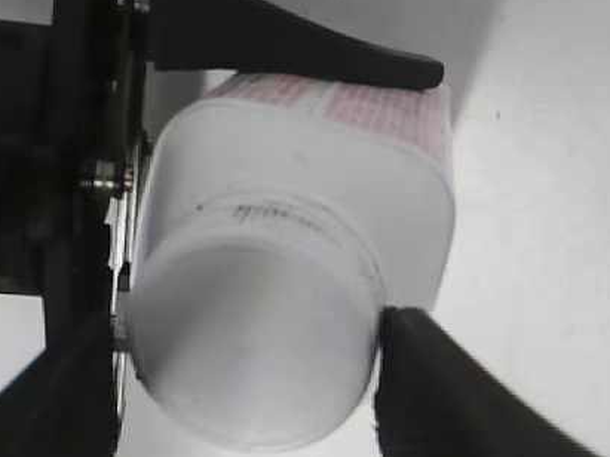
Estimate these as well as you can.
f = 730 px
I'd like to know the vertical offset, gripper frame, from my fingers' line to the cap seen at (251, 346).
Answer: 1 centimetre up.
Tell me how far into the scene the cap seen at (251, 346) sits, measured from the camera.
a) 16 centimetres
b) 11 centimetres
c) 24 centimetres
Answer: b
